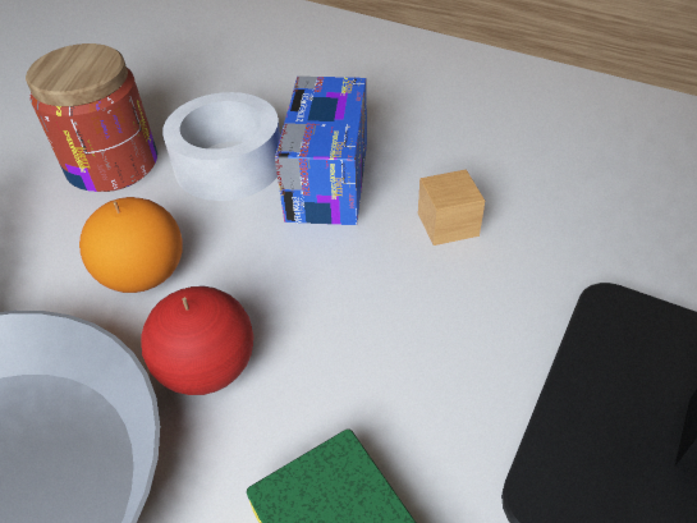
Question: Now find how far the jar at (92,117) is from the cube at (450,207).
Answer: 312 millimetres.

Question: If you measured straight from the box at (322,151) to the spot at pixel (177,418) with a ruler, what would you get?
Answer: 235 millimetres.

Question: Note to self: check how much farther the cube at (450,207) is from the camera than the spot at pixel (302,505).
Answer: 150 millimetres.

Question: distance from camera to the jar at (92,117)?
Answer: 548 millimetres.

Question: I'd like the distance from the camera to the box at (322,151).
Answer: 524 millimetres.

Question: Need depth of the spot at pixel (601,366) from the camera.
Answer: 451 millimetres.

